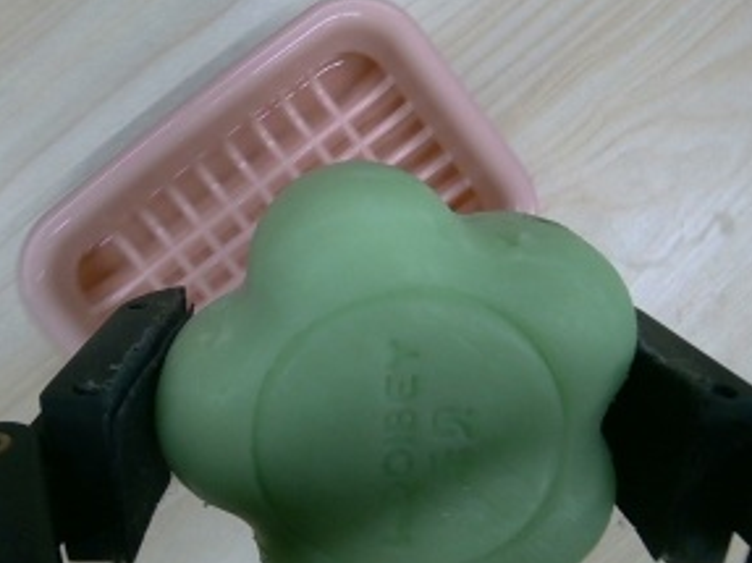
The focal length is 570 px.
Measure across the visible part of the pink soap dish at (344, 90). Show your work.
Actual span ~ 11.4 cm
Opposite edges: (34, 225), (465, 94)
Span in pixels = sqrt((465 - 34)**2 + (225 - 94)**2) = 450 px
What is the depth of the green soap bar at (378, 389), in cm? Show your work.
Actual span ~ 5.6 cm
Opposite edges: (168, 361), (601, 420)
Span in pixels = sqrt((601 - 168)**2 + (420 - 361)**2) = 437 px
Depth = focal length * actual span / span in pixels = 570 * 5.6 / 437 = 7.3 cm
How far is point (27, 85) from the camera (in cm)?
16.9
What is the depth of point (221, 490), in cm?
7.3
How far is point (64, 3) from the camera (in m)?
0.168
